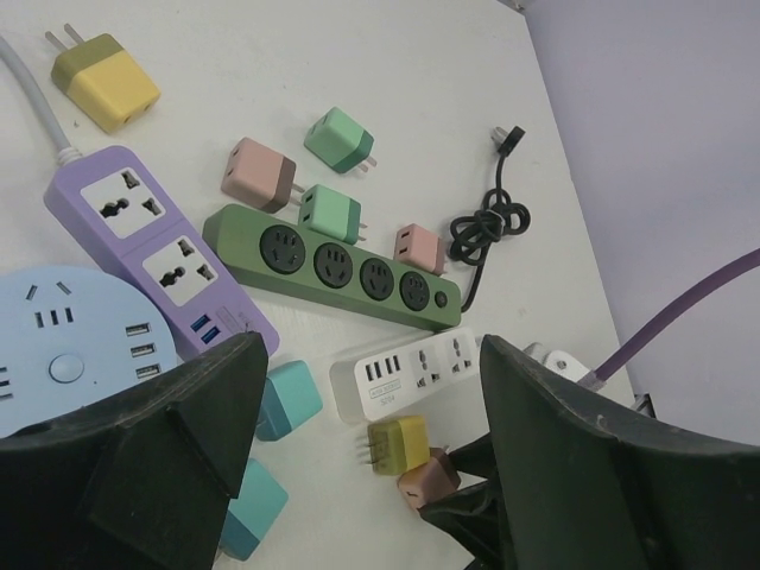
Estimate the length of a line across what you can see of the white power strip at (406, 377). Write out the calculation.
Real size ~ 4.7 cm
Opposite edges: (398, 347), (414, 402)
Apparent size = sqrt((414 - 398)**2 + (402 - 347)**2) = 57 px
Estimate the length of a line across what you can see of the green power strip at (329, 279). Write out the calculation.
Real size ~ 5.1 cm
Opposite edges: (321, 303), (343, 243)
Apparent size = sqrt((343 - 321)**2 + (303 - 243)**2) = 64 px
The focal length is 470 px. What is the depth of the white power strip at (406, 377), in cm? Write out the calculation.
Depth = focal length * real size / apparent size = 470 * 4.7 / 57 = 38.8 cm
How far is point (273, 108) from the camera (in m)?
0.393
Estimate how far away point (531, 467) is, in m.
0.092
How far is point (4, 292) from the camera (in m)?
0.222
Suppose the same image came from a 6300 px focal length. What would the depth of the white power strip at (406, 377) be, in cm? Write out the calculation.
Depth = focal length * real size / apparent size = 6300 * 4.7 / 57 = 519.5 cm
